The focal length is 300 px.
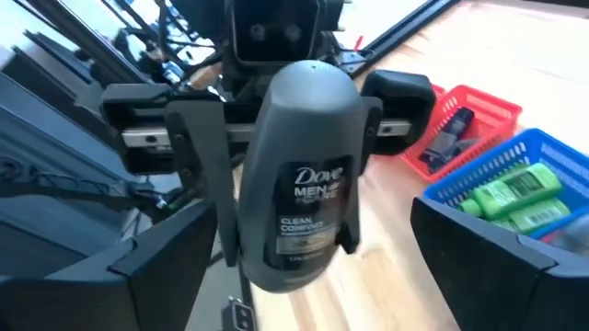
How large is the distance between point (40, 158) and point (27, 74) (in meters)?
0.996

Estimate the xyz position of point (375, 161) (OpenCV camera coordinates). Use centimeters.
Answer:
(15.0, -0.5, 54.3)

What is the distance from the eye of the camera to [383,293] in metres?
0.391

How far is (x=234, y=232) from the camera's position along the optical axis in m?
0.125

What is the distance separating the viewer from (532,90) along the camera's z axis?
0.453 m

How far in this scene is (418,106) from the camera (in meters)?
0.183

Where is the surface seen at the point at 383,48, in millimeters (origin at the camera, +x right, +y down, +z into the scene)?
(223, -287, 740)

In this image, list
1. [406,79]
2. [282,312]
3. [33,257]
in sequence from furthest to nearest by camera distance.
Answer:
[33,257] > [282,312] > [406,79]

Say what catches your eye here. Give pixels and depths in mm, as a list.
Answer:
- blue basket (552, 151): 339 mm
- red basket (487, 105): 433 mm

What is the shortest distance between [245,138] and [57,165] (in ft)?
10.865

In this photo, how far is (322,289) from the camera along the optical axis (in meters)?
0.444

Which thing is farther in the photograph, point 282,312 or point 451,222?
point 282,312

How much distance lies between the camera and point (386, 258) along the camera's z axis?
0.419 metres

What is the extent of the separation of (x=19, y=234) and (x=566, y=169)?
9.276 feet

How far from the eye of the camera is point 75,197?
0.659 m

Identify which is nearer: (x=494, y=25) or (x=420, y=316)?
(x=420, y=316)

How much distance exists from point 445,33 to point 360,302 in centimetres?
59.9

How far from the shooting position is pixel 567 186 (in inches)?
13.22
